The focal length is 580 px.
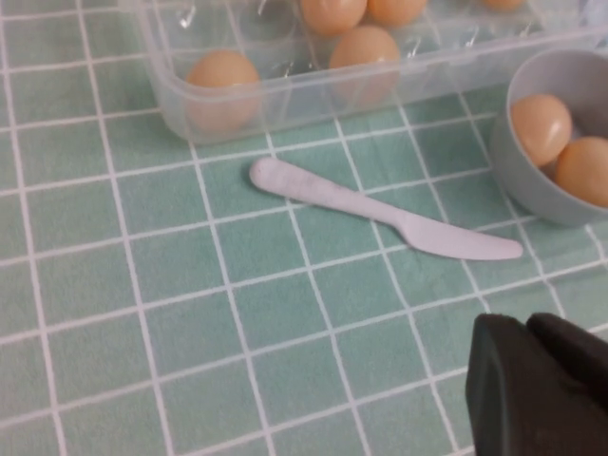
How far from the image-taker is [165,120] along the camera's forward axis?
328 millimetres

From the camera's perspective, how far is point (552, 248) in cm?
36.1

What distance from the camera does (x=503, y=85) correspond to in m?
0.405

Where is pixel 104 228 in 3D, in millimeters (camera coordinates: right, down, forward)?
(-110, -3, 318)

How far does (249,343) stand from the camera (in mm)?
306

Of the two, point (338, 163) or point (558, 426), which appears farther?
point (338, 163)

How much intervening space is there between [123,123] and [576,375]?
0.310m

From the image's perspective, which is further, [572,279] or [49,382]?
[572,279]

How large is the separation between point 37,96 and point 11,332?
0.464ft

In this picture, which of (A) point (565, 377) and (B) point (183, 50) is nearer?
(A) point (565, 377)

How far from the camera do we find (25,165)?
1.065ft

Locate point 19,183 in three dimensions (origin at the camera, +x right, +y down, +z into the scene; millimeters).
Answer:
(-157, -27, 320)

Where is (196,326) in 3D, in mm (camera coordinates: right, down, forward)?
(-58, 49, 305)

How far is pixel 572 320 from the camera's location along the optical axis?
1.130 ft

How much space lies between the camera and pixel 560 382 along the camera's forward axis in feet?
0.276

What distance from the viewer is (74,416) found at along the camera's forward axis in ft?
0.917

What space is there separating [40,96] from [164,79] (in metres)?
0.103

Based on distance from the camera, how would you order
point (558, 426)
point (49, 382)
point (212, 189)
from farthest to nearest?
point (212, 189), point (49, 382), point (558, 426)

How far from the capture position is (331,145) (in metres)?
0.364

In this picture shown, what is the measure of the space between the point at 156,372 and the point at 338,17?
0.768 feet

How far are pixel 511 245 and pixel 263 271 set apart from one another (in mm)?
154

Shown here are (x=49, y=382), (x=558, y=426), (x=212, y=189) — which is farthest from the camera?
(x=212, y=189)

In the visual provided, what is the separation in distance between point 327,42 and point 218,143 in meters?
0.103
